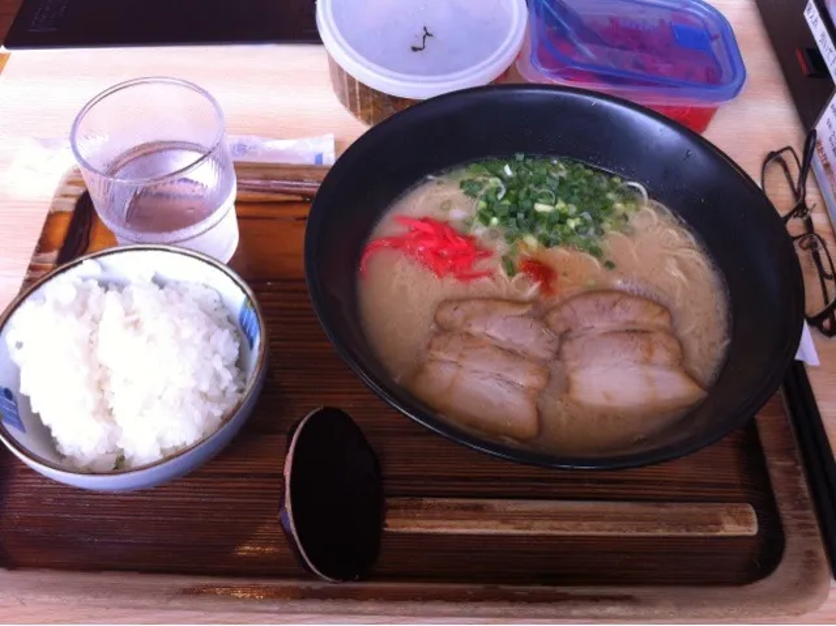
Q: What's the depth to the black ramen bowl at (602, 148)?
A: 516 millimeters
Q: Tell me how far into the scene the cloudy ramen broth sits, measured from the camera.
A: 504 millimeters
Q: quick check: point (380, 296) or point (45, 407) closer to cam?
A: point (45, 407)
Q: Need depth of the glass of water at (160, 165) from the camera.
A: 518 millimeters
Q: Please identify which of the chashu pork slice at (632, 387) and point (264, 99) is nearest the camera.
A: the chashu pork slice at (632, 387)
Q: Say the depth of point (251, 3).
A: 625 millimeters
